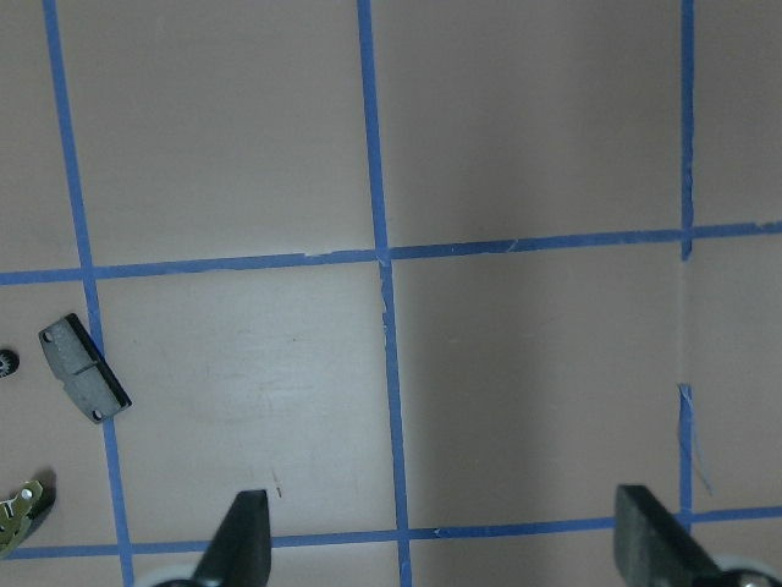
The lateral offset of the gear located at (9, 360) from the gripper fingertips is 329 mm to the left.
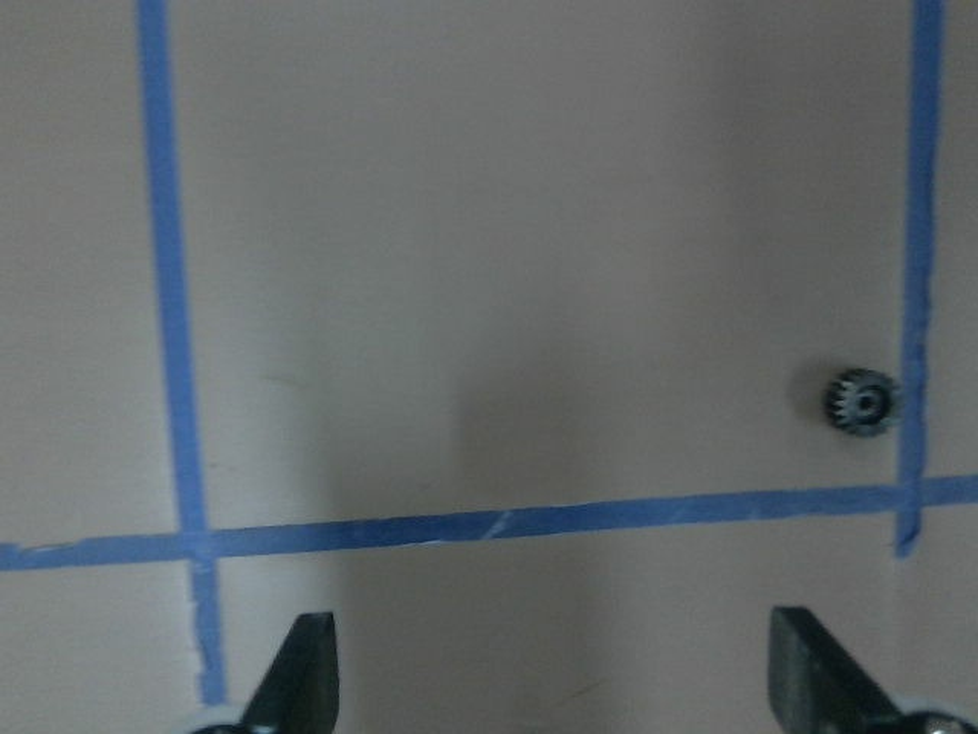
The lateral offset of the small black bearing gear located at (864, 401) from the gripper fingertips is 109 mm to the right.
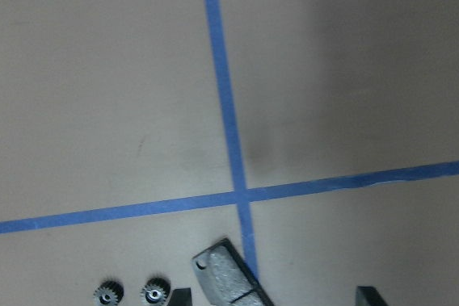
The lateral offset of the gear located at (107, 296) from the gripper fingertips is 129 mm to the left.
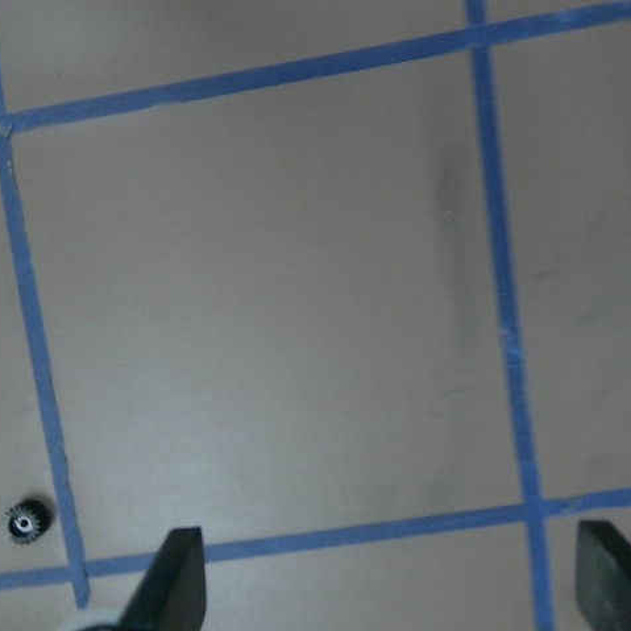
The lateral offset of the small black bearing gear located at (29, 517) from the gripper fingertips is 203 mm to the left.
